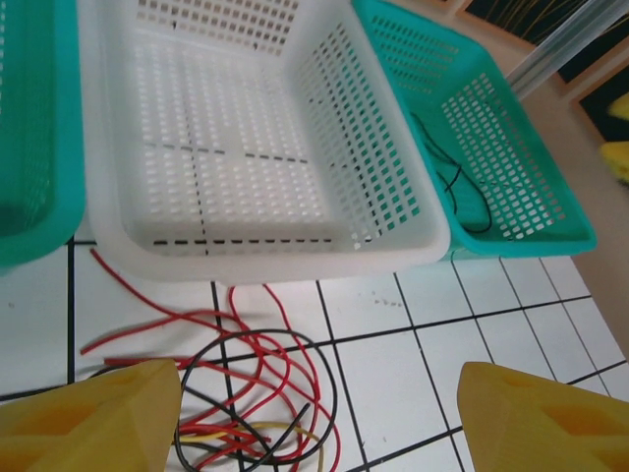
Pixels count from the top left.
Is the white basket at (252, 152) beyond where the jaws end up after a 80 centimetres advance along their pointing direction? Yes or no? Answer: No
How far is the white basket laterally from where the fingertips are? No need to be exact. Answer: 7 centimetres to the left
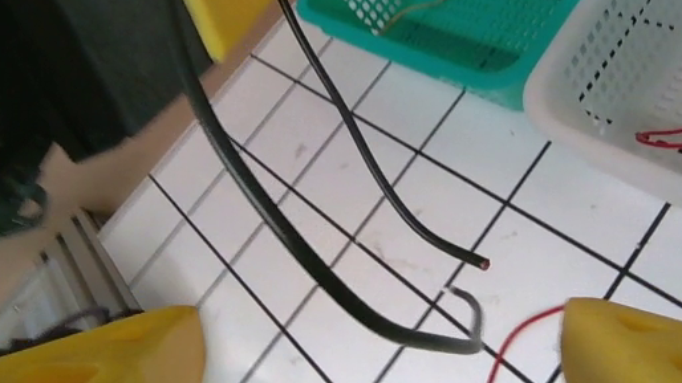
Is the white basket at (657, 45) beyond where the jaws end up after a 20 centimetres advance along their pointing direction? Yes or no? Answer: Yes
How far is the white basket laterally from where the fingertips are? No need to be exact. Answer: 22 centimetres to the right
